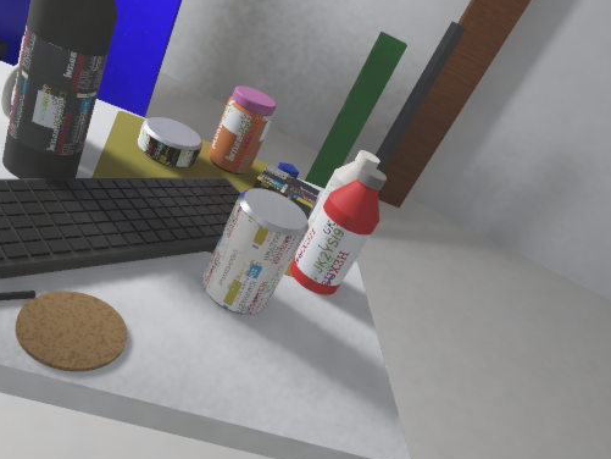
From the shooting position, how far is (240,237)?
1.624 ft

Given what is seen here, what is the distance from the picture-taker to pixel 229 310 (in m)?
0.53

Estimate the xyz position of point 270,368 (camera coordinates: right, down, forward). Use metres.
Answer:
(-0.033, 0.129, 0.491)

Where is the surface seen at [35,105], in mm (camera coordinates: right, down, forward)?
(-264, -121, 519)

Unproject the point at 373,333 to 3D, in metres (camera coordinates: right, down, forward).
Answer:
(0.079, 0.121, 0.615)

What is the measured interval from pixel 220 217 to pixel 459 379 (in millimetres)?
1663

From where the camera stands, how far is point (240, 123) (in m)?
0.75

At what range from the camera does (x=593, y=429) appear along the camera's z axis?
2.17 metres

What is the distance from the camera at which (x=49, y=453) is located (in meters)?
1.10

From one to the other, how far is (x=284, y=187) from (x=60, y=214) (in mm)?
339

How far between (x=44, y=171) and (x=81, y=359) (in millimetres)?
246

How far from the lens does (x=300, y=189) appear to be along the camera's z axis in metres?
0.79

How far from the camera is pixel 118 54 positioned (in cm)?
180.3

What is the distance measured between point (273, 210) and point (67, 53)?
0.24 metres

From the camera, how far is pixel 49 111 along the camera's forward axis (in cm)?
52.3

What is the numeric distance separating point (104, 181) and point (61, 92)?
0.11 metres

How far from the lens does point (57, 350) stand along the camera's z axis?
0.40 metres
